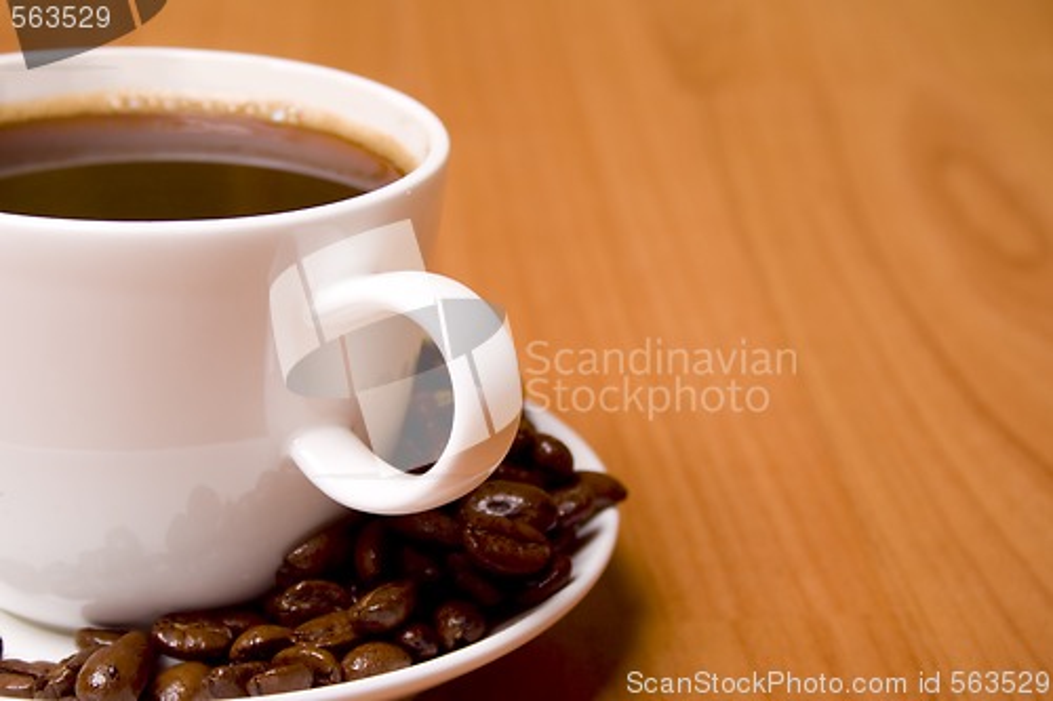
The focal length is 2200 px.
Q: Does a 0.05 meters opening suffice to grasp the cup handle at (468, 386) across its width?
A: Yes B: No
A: A
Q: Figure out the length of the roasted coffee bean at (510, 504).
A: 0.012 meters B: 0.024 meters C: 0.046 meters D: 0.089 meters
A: A
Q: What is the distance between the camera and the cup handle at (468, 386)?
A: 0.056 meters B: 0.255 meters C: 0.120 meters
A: B
